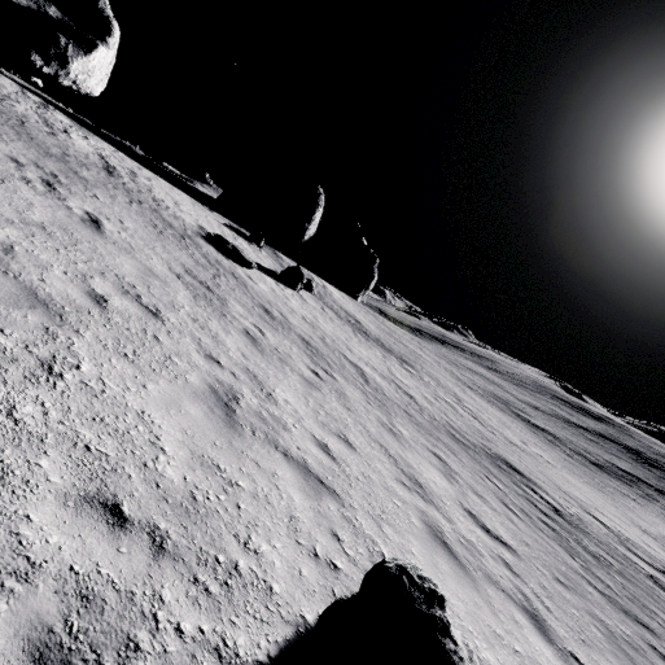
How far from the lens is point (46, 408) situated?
348 centimetres

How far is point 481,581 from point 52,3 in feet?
36.5

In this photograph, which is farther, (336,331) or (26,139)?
(336,331)

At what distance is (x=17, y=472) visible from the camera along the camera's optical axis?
278 cm

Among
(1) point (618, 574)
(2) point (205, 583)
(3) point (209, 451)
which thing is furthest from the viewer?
(1) point (618, 574)

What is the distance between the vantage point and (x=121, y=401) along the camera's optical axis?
4.28 metres

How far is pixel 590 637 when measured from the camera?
691cm

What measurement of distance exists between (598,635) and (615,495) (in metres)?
22.6

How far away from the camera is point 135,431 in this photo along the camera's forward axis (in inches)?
158

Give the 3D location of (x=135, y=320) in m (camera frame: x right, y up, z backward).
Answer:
(-3.03, 0.16, -6.26)

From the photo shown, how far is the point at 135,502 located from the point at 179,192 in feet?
85.8

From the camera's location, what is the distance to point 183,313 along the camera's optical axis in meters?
8.02

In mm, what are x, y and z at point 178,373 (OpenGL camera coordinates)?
(-2166, -595, -5692)

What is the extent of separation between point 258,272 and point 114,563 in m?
18.0

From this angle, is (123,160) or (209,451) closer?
(209,451)

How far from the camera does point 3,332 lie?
397cm

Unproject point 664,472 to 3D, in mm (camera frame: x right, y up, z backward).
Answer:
(34353, -14688, -43509)

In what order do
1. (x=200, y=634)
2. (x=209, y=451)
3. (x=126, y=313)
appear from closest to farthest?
(x=200, y=634), (x=209, y=451), (x=126, y=313)

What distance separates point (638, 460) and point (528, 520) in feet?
140

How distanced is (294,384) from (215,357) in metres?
2.15

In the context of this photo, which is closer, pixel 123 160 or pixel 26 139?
pixel 26 139

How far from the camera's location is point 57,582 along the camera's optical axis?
233 cm

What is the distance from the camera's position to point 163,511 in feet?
11.0
